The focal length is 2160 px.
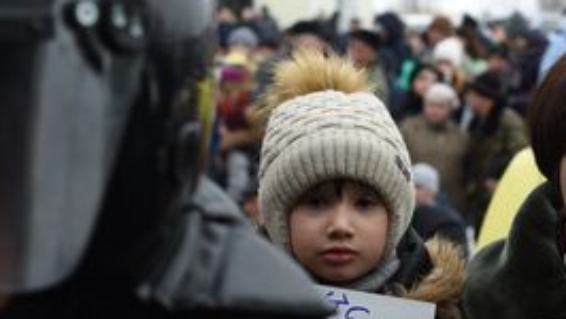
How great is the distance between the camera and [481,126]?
44.8 ft

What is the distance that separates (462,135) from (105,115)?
39.1ft

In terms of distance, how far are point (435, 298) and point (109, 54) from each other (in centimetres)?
201

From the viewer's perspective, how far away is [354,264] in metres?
3.93

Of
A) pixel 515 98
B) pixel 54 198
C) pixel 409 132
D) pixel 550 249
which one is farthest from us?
pixel 515 98

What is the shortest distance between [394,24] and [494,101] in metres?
8.76

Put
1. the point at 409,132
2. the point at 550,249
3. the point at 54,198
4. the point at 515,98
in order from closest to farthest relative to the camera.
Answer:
the point at 54,198
the point at 550,249
the point at 409,132
the point at 515,98

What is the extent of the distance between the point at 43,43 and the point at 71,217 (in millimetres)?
150

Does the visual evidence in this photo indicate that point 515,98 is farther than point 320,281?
Yes

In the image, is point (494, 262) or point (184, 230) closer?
point (184, 230)

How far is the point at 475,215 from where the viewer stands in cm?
1309

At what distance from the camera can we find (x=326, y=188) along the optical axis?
398cm

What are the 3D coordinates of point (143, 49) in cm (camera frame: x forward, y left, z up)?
(195, 13, 10)

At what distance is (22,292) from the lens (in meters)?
1.83

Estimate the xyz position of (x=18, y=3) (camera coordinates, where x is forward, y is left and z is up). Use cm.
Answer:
(184, 22, 13)

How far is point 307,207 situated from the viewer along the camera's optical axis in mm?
3990

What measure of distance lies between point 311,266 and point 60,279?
2.15 m

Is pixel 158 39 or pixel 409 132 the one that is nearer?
pixel 158 39

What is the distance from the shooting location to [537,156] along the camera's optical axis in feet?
12.1

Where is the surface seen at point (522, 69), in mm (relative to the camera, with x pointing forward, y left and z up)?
(18330, -2023, 763)

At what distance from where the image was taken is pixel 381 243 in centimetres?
397

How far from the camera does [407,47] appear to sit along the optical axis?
79.4 ft

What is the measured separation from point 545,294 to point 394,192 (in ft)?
1.61
